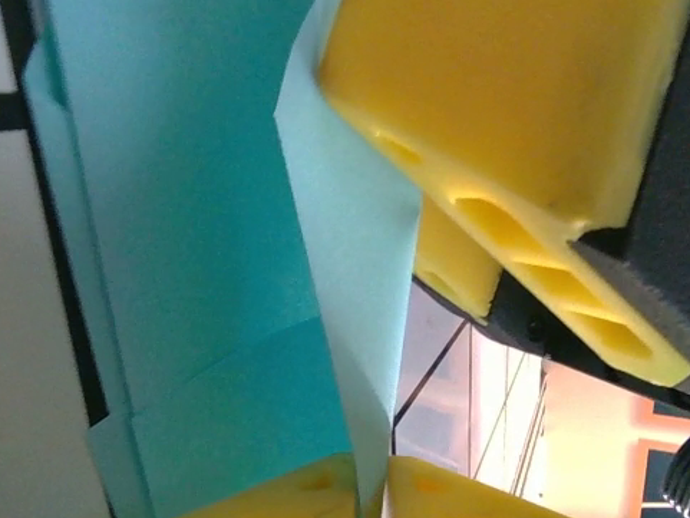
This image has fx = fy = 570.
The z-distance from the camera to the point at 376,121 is 6.5 centimetres.
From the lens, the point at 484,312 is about 12.5 centimetres away.
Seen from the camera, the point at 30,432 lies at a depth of 6.6 centimetres.
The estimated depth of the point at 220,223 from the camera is 9.3 centimetres.
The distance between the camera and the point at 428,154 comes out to 6.2 centimetres.
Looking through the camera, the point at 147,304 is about 8.1 centimetres away.
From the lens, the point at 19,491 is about 6.5 centimetres away.
